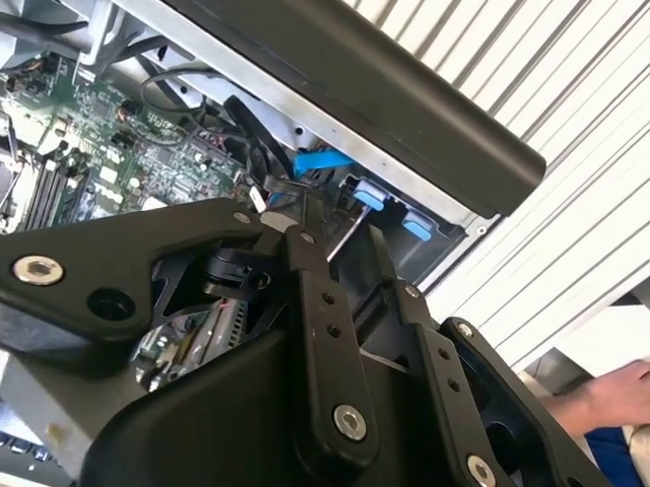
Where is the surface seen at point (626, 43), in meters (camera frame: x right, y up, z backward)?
(0.227, 0.149, -0.298)

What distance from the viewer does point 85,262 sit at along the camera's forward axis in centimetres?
7.3

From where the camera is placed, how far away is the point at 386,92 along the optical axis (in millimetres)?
168

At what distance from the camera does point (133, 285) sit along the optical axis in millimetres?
74

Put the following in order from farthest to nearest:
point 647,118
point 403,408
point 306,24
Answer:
point 647,118 → point 306,24 → point 403,408

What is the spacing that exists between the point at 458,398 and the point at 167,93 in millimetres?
319

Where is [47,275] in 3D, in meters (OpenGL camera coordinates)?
(-0.046, -0.006, -0.067)

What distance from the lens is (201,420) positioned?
0.062 m

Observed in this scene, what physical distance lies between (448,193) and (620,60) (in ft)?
0.770

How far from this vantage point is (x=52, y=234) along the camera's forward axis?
0.075 m

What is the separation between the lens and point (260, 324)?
0.114 metres

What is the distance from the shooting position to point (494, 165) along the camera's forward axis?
0.183m

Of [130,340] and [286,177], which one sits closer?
[130,340]

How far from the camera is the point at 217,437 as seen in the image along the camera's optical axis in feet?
0.200

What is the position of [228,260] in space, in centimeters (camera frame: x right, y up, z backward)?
(-2.6, -0.5, -10.9)

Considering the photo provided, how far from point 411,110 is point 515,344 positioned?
392 millimetres

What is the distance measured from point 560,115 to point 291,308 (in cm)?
33.3

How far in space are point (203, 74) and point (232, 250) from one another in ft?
0.536

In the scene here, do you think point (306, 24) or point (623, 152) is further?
point (623, 152)

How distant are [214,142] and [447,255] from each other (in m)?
0.212

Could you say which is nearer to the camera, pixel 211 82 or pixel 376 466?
pixel 376 466

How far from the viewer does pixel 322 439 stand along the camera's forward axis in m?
0.061

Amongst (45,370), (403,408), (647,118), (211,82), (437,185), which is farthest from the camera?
(647,118)
